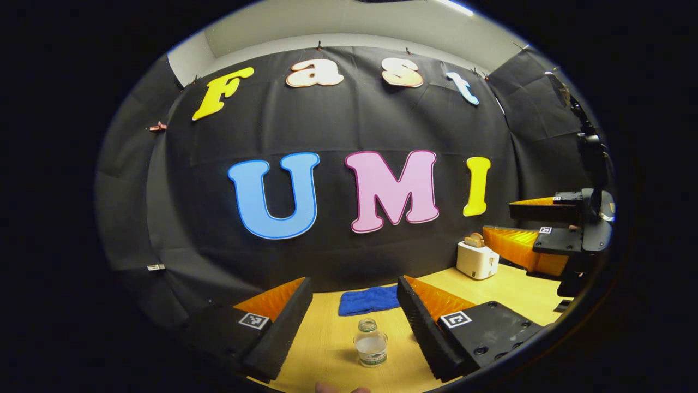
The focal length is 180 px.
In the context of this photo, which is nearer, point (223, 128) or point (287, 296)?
point (287, 296)

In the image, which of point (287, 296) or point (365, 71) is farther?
point (365, 71)

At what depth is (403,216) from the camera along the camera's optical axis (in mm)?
625

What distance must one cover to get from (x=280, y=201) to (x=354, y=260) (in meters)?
0.362

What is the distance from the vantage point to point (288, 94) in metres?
0.557

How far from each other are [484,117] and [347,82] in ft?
2.514

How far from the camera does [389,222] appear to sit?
0.618 m

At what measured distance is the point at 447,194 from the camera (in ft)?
2.120

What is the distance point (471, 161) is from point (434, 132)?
23.9 centimetres

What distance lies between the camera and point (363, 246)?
2.011ft

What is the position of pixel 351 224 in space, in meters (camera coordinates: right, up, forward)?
(0.007, -0.098, 0.593)

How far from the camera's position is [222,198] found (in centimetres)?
53.1

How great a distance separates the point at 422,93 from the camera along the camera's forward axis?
613mm

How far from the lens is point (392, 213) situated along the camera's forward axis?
609 millimetres

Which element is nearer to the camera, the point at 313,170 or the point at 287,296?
the point at 287,296

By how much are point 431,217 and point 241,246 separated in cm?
74.9

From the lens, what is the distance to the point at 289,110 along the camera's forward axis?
55.9cm

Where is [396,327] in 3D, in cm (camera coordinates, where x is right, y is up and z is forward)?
(14.3, -44.6, 38.5)

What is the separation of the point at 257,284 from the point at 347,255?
1.372 feet

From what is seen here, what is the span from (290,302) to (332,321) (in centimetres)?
53.5

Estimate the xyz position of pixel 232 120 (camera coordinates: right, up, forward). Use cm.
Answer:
(-48.4, 36.7, 52.9)
